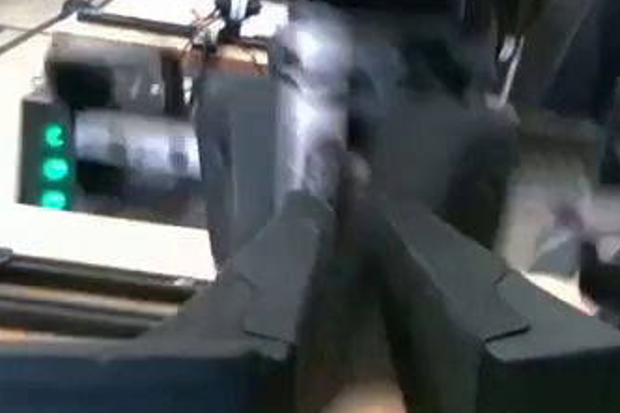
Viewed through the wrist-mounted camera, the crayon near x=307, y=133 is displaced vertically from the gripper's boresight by 7 mm up.
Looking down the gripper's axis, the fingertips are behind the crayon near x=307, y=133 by 28 mm.
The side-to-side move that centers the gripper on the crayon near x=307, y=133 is 9 mm left.
